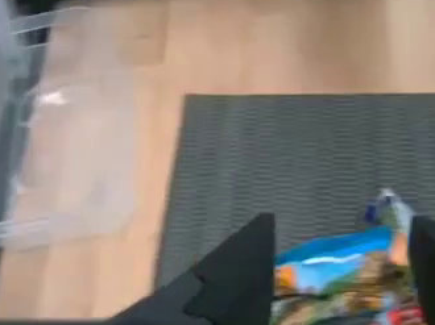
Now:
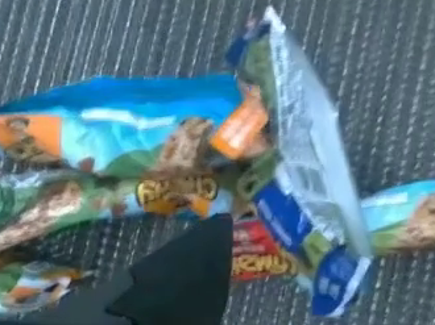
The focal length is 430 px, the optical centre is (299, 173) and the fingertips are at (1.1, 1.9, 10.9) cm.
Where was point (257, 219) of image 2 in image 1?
[415, 301]
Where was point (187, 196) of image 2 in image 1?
[366, 299]
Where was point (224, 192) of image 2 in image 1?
[389, 291]
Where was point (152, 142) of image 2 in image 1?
[348, 269]
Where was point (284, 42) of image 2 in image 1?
[399, 204]
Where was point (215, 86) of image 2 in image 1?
[376, 232]
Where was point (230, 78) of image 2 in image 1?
[383, 227]
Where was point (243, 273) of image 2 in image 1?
out of view
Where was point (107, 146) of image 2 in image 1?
[321, 277]
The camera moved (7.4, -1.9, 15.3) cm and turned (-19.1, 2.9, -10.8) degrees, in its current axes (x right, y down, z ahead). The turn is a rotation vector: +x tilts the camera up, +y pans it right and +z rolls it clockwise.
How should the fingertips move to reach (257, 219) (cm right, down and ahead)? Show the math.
Same point in image 1: (415, 301)
Lens distortion: small
Corrected for the turn = (415, 301) rotated by (19.1, -2.9, 10.8) degrees = (376, 170)
Shift in x = 376 - 257 = 119 px
Pixels from centre = 376 - 299 = 77 px
Depth = (focal length * move right - pixels from centre * move ahead) / shift = (430 * 7.4 - 77 * 15.3) / 119 = (3182 - 1178.1) / 119 = 2003.9 / 119 = 16.8 cm
Right of the camera = (x - centre x) * depth / focal length = (257 - 299) * 16.8 / 430 = -1.6 cm
Down from the camera = (y - centre y) * depth / focal length = (219 - 173) * 16.8 / 430 = 1.8 cm
Offset = (right, down, depth) - fingertips = (-1.6, 1.8, 16.8) - (1.1, 1.9, 10.9) = (-2.7, -0.1, 5.9) cm
Is that point where the fingertips would close? no
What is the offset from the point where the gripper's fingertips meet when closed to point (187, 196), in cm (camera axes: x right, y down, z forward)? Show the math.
Same point in image 1: (366, 299)
Lens distortion: small
Corrected for the turn = (366, 299) rotated by (19.1, -2.9, 10.8) degrees = (331, 160)
Shift in x = 331 - 187 = 144 px
Pixels from centre = 331 - 299 = 32 px
Depth = (focal length * move right - pixels from centre * move ahead) / shift = (430 * 7.4 - 32 * 15.3) / 144 = (3182 - 489.6) / 144 = 2692.4 / 144 = 18.7 cm
Right of the camera = (x - centre x) * depth / focal length = (187 - 299) * 18.7 / 430 = -4.9 cm
Down from the camera = (y - centre y) * depth / focal length = (196 - 173) * 18.7 / 430 = 1.0 cm
Offset = (right, down, depth) - fingertips = (-4.9, 1.0, 18.7) - (1.1, 1.9, 10.9) = (-6.0, -0.9, 7.8) cm
Is that point where the fingertips would close? no
